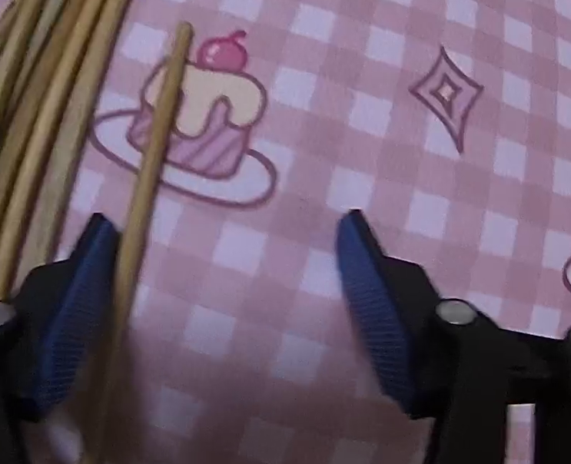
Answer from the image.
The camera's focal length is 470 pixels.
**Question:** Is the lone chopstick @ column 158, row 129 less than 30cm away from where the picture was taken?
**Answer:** yes

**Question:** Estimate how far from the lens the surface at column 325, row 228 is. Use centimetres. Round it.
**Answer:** approximately 13cm

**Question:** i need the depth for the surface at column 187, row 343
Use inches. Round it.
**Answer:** approximately 5in

